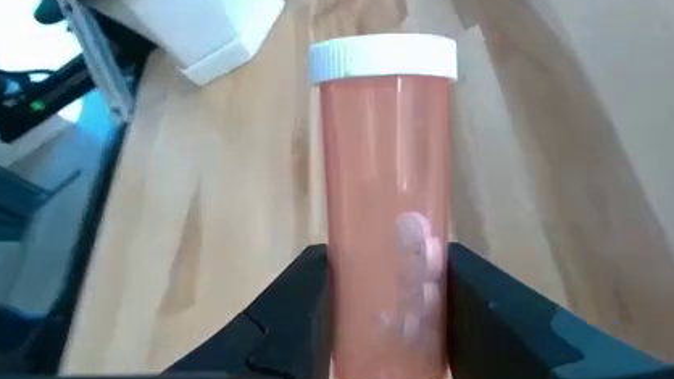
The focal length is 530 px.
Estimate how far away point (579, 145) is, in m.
0.253
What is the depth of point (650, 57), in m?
0.256
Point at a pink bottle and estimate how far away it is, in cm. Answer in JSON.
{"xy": [384, 76], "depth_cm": 8.7}
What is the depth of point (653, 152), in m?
0.231
